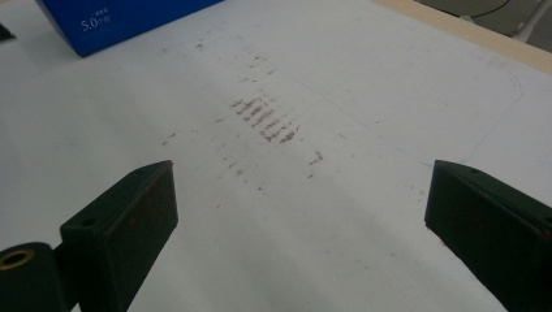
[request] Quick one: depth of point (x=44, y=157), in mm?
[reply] 311 millimetres
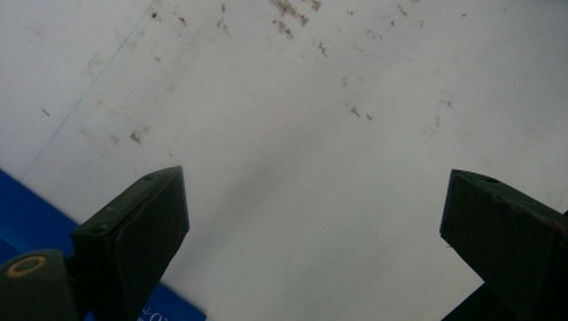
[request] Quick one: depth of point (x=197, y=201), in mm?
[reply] 201 millimetres
